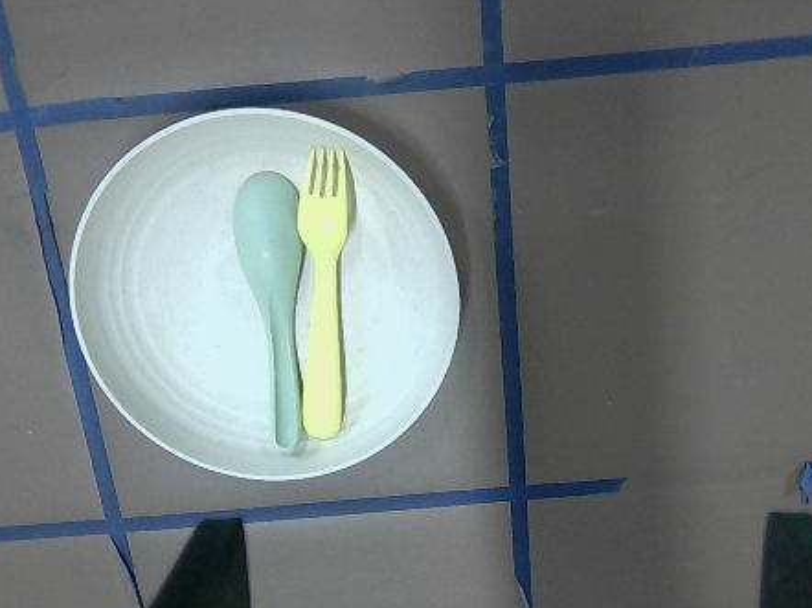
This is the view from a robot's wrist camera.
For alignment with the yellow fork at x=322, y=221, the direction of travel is left.
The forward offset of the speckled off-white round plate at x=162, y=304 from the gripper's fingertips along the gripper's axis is 30cm.
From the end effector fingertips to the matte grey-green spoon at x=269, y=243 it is 30cm.
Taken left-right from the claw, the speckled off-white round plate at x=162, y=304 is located 17cm left.
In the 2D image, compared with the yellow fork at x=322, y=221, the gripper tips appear lower.
